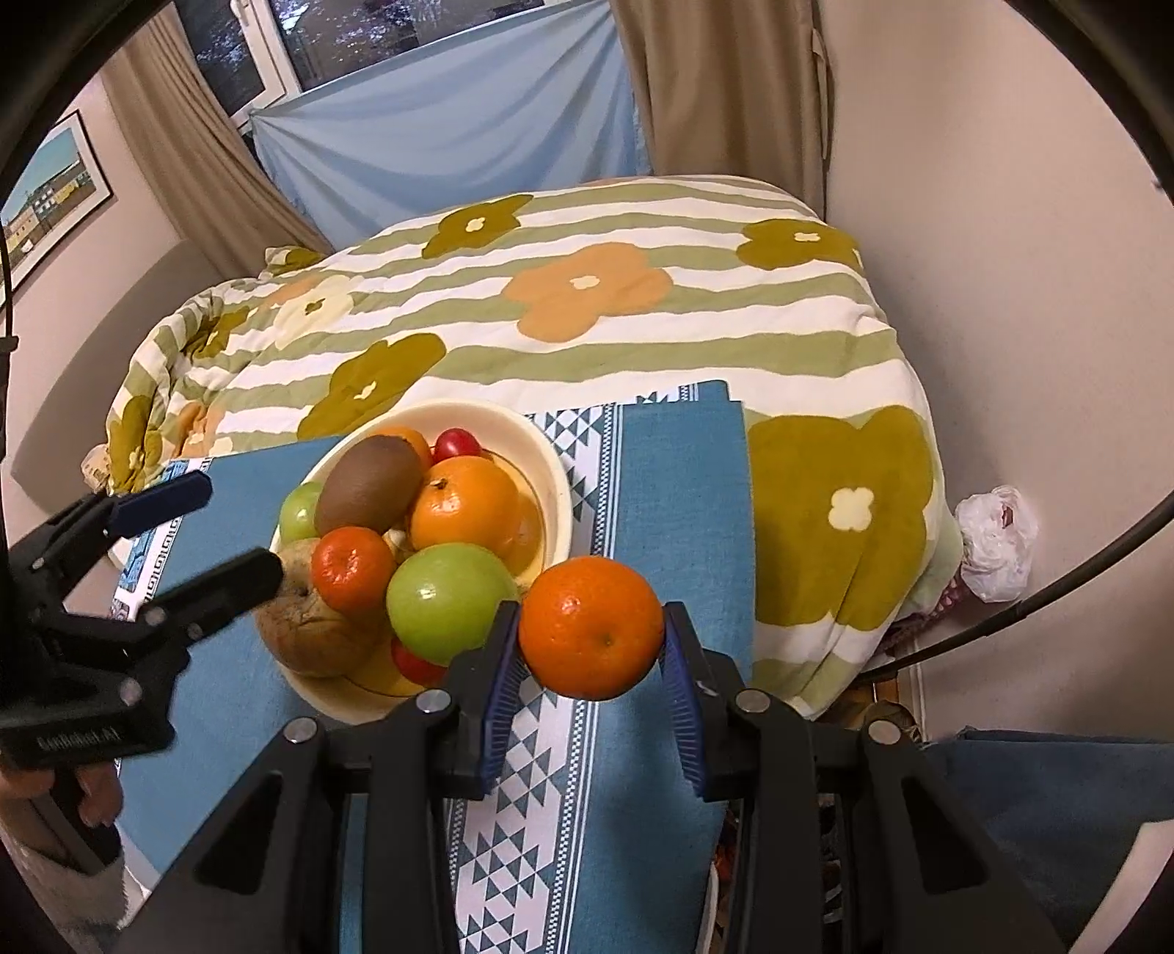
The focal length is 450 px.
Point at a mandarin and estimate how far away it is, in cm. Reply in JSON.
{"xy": [591, 627], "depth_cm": 10.2}
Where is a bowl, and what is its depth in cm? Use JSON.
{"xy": [550, 470], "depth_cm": 22.6}
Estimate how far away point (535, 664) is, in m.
0.106
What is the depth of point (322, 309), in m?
0.868
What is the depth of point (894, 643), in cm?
69.3
